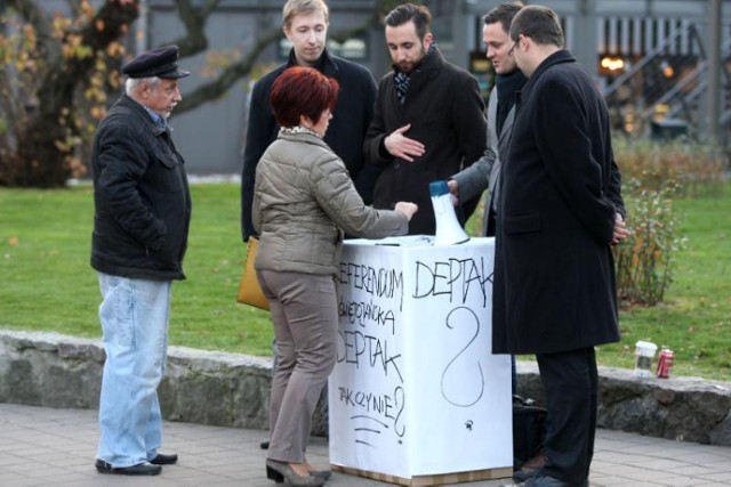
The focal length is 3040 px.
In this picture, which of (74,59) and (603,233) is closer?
(603,233)

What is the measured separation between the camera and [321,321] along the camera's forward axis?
12719mm

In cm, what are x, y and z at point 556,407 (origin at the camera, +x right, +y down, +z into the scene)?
(77, 66, 1222)

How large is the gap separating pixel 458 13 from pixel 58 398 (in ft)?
187

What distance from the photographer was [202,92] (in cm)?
5134

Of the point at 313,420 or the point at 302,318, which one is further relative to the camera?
the point at 313,420

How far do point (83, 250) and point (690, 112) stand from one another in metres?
34.7

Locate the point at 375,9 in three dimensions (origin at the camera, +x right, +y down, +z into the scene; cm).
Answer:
(22, -540, 7006)

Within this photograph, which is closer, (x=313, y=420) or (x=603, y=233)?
(x=603, y=233)

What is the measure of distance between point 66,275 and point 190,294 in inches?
89.2

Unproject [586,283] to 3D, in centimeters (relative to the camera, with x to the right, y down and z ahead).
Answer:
(88, 16, 1211)

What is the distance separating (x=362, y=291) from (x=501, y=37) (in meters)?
1.30

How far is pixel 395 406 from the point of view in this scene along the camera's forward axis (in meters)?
12.8

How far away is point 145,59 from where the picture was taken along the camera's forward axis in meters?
13.5

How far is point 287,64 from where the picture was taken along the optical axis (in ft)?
48.6

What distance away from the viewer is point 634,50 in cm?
7712

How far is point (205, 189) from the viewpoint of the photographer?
4622 cm

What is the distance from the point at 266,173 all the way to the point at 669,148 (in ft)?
87.8

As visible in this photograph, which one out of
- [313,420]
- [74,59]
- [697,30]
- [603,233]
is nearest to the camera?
[603,233]

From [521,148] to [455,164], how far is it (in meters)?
2.10

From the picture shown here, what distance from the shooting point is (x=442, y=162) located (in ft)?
46.5

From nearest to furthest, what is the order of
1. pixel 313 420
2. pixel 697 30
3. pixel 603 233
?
pixel 603 233 < pixel 313 420 < pixel 697 30

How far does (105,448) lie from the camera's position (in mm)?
13672
